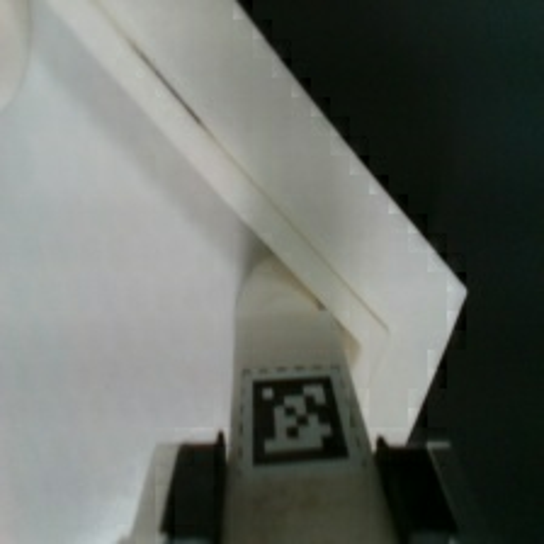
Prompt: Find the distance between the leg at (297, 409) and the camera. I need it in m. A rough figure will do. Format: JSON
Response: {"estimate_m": 0.09}

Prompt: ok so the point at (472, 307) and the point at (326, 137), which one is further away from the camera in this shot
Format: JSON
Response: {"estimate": "point at (472, 307)"}

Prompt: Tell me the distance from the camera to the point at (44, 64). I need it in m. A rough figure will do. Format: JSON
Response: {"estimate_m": 0.13}

